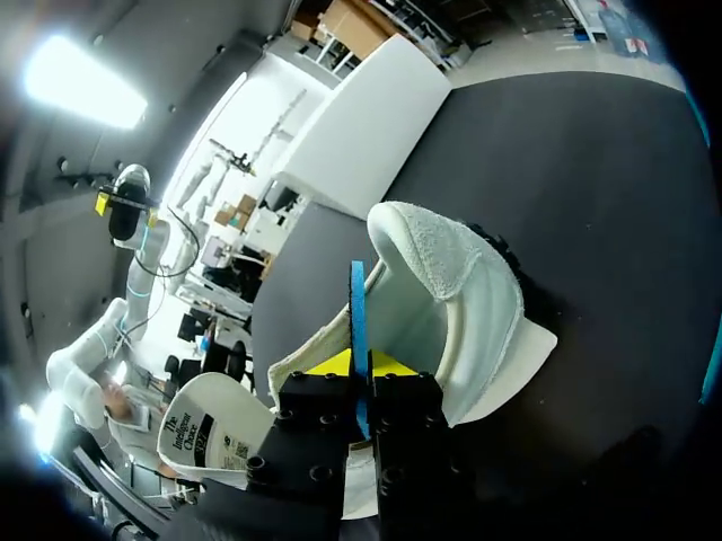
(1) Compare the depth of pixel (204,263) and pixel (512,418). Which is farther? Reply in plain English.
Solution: pixel (204,263)
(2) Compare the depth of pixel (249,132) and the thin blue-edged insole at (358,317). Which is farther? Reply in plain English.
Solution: pixel (249,132)
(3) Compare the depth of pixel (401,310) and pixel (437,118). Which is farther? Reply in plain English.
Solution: pixel (437,118)
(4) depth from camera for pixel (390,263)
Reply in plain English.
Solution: Looks like 123 millimetres.
